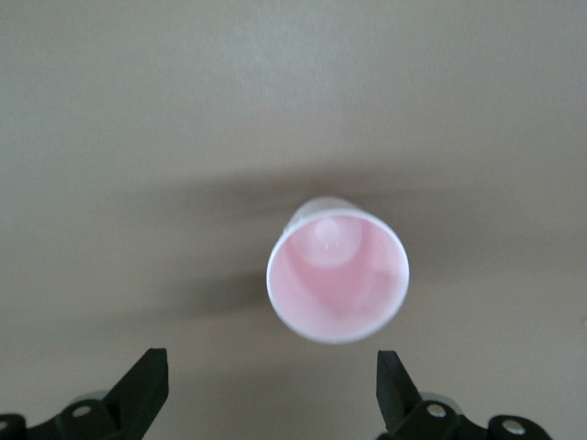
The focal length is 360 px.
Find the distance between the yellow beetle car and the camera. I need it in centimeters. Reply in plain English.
I'd need a view that shows the yellow beetle car, and this one doesn't.

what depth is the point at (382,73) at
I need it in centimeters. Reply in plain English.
Maybe 23.7 centimeters.

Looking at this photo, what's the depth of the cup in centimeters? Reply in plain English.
Estimated at 26.5 centimeters.

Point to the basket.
I don't see the basket anywhere in the frame.

